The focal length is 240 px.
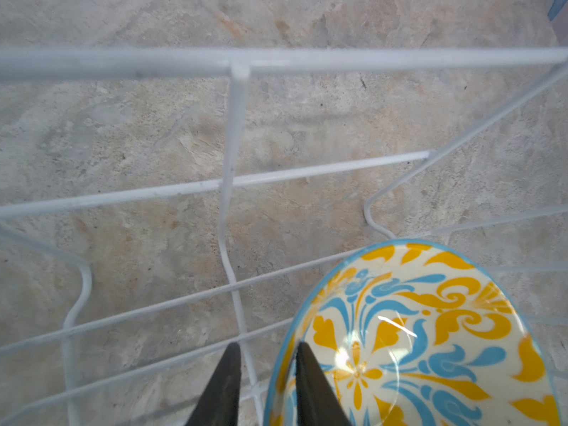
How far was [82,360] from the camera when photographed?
0.117 meters

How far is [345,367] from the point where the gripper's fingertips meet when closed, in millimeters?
54

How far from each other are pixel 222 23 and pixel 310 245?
17.1 centimetres

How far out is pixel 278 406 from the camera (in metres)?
0.073

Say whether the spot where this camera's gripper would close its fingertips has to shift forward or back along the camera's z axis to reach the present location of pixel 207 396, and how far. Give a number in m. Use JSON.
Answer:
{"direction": "back", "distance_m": 0.027}

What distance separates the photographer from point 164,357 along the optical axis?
0.423ft

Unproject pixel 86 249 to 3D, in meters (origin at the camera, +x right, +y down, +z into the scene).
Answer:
(-0.112, 0.019, 0.127)

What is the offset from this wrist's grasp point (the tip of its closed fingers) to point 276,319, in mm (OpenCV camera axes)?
(2, 12, 60)

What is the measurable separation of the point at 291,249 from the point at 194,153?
89 millimetres

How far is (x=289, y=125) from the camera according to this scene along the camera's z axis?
183mm

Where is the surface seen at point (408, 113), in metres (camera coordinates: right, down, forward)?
(0.111, -0.083, 0.224)

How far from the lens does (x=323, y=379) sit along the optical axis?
0.073 metres

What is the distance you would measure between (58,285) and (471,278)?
0.205 m

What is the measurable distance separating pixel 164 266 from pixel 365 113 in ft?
0.627

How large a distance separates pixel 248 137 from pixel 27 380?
17.6cm

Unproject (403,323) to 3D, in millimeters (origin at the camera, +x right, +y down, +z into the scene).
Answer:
(61, 53, 126)

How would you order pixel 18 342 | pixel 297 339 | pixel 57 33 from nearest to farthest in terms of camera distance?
pixel 297 339 → pixel 18 342 → pixel 57 33

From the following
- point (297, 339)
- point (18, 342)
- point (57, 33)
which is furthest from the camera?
point (57, 33)

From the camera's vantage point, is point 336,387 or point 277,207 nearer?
point 336,387

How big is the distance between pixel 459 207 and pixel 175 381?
0.254m

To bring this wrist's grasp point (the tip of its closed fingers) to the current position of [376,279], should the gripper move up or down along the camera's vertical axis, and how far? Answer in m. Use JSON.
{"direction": "up", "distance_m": 0.023}

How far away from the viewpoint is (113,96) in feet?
0.482

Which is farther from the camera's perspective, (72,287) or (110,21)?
(110,21)

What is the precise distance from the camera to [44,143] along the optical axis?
13.0cm

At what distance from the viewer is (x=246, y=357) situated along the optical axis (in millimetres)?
142

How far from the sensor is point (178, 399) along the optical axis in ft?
0.417

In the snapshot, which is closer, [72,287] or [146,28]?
[72,287]
